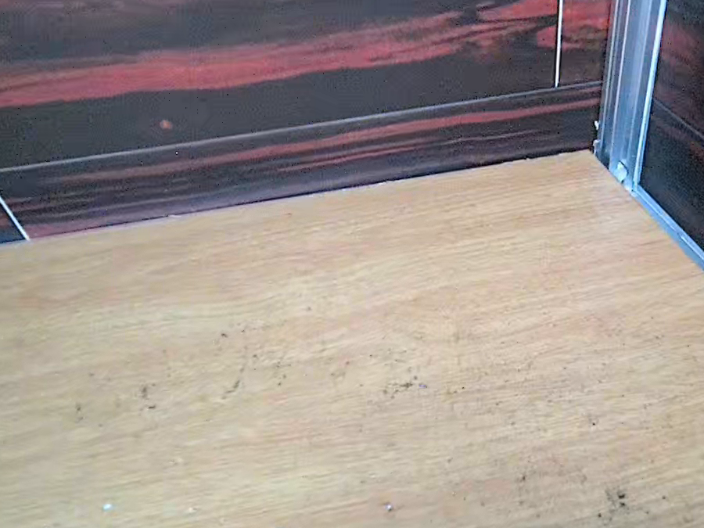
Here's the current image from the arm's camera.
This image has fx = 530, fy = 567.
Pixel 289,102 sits 17.4 in from the camera.
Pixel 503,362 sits 10.3 in from the camera.
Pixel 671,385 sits 8.9 in from the camera.
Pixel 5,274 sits 16.8 in from the camera.
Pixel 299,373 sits 11.3 in from the camera.
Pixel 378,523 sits 8.2 in from the camera.
